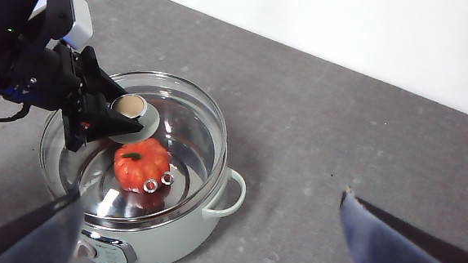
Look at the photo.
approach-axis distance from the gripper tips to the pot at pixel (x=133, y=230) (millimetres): 228
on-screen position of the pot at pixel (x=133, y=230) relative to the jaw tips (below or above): below
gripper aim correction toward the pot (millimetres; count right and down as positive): (-88, +183)
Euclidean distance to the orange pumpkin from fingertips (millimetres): 390
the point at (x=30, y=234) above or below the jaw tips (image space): below
